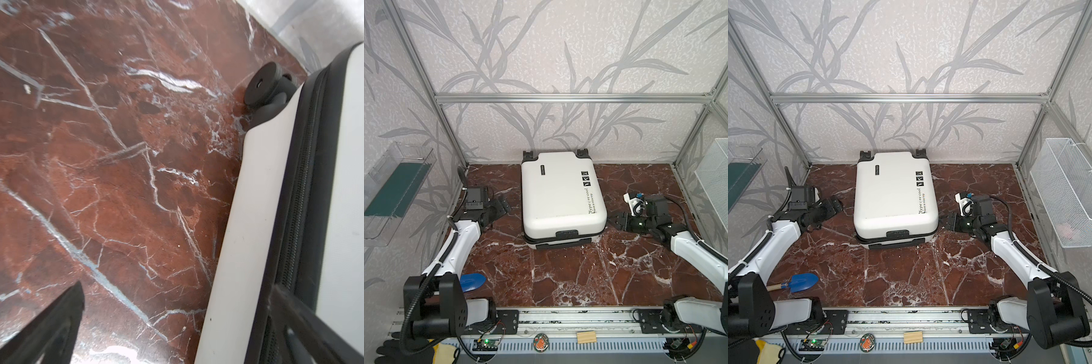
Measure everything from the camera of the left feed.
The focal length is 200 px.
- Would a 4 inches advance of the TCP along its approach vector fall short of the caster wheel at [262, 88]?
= Yep.
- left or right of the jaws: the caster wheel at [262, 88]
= right
